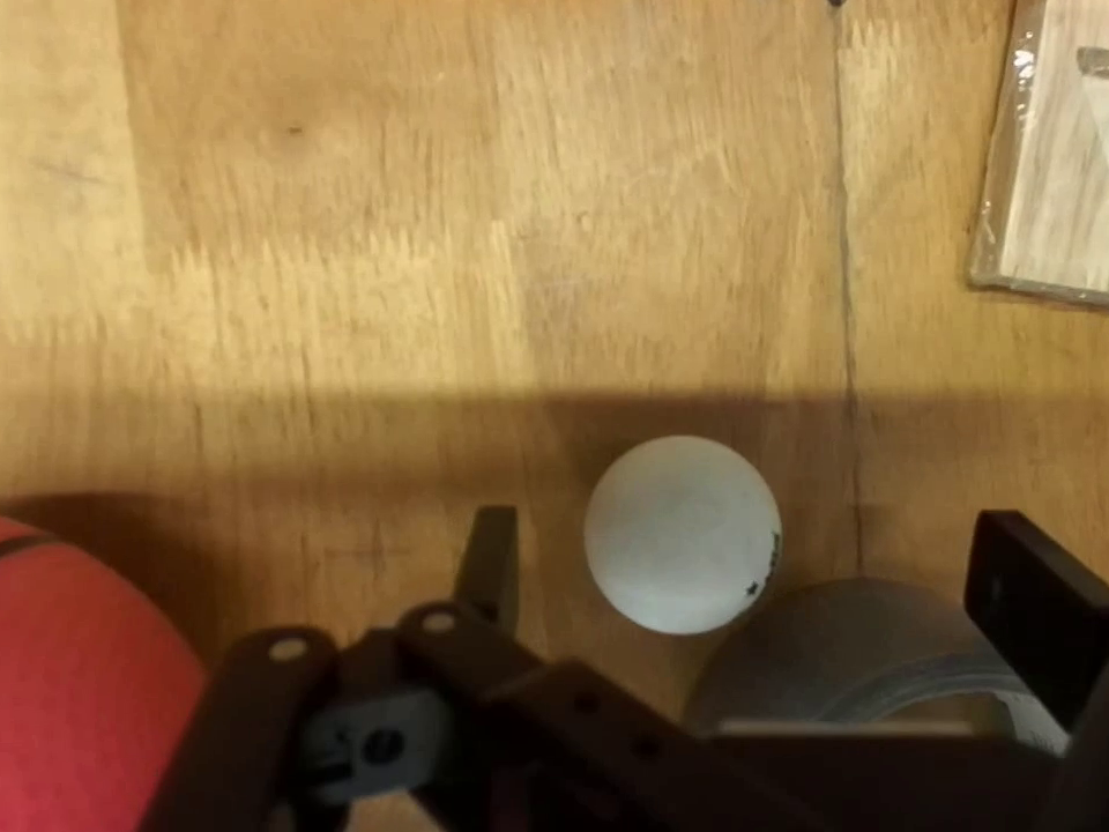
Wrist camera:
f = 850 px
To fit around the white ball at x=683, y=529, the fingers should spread 4 cm.
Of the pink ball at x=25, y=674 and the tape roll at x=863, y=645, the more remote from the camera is the tape roll.
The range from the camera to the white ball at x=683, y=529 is 16 cm.
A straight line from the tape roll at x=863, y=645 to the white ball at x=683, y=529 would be 4 cm long.
